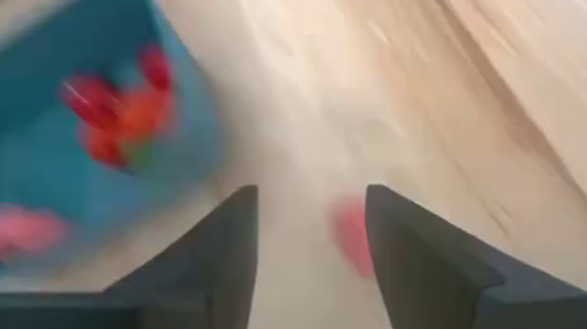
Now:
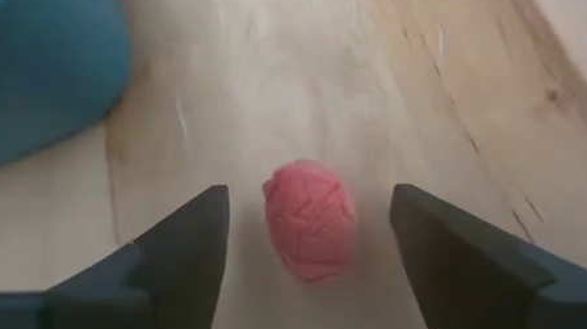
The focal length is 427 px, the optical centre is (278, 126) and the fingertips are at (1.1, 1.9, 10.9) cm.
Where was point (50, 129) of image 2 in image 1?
[185, 188]
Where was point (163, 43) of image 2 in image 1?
[244, 122]
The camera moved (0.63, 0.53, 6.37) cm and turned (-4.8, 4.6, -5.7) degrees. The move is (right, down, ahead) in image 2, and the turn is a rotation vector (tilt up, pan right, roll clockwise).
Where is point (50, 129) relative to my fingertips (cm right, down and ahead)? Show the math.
Match in image 1: (185, 188)
Lens distortion: small
Corrected for the turn = (185, 188) rotated by (4.8, -4.6, 5.7) degrees = (145, 141)
Parallax in x = 145 - 50 = 95 px
Pixels from centre = 145 - 278 = -133 px
Depth = (focal length * move right - pixels from centre * move ahead) / parallax = (427 * 0.63 - (-133) * 6.37) / 95 = (269.01 - (-847.21)) / 95 = 1116.22 / 95 = 11.7 cm
Right of the camera = (x - centre x) * depth / focal length = (50 - 278) * 11.7 / 427 = -6.2 cm
Down from the camera = (y - centre y) * depth / focal length = (129 - 126) * 11.7 / 427 = 0.1 cm
Offset = (right, down, depth) - fingertips = (-6.2, 0.1, 11.7) - (1.1, 1.9, 10.9) = (-7.3, -1.8, 0.8) cm
Would the fingertips close on that exact spot? no
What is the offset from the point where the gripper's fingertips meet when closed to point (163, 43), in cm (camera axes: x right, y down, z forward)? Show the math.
Match in image 1: (244, 122)
Lens distortion: small
Corrected for the turn = (244, 122) rotated by (4.8, -4.6, 5.7) degrees = (211, 81)
Parallax in x = 211 - 163 = 48 px
Pixels from centre = 211 - 278 = -67 px
Depth = (focal length * move right - pixels from centre * move ahead) / parallax = (427 * 0.63 - (-67) * 6.37) / 48 = (269.01 - (-426.79)) / 48 = 695.8 / 48 = 14.5 cm
Right of the camera = (x - centre x) * depth / focal length = (163 - 278) * 14.5 / 427 = -3.9 cm
Down from the camera = (y - centre y) * depth / focal length = (43 - 126) * 14.5 / 427 = -2.8 cm
Offset = (right, down, depth) - fingertips = (-3.9, -2.8, 14.5) - (1.1, 1.9, 10.9) = (-5.0, -4.7, 3.6) cm
Would the fingertips close on that exact spot? no
